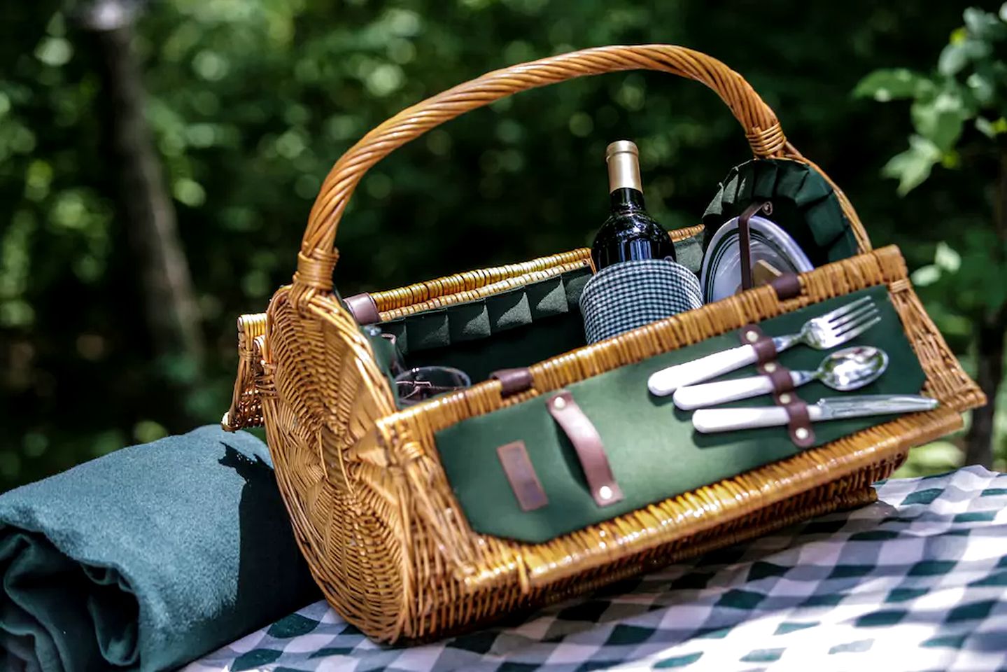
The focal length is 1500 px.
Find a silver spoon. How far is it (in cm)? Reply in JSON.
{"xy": [827, 372], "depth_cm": 118.7}
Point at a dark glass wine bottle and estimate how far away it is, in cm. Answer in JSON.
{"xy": [628, 215], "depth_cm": 139.1}
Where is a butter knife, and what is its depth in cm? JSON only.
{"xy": [814, 412], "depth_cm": 117.0}
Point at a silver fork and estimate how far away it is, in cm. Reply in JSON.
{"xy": [745, 355], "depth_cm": 117.9}
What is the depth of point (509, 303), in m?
1.45
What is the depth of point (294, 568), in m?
1.35
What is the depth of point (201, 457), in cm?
138.2
